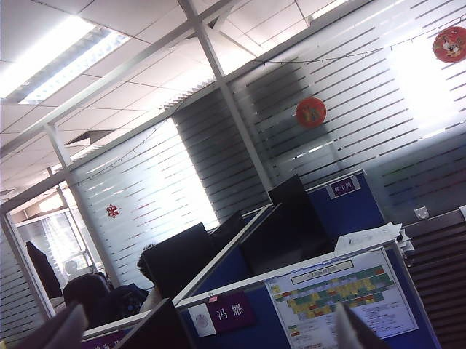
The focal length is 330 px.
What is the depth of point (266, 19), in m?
2.942
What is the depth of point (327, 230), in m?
1.860
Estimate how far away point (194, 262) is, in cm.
135.1
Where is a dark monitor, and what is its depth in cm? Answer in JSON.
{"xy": [175, 259], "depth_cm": 132.5}
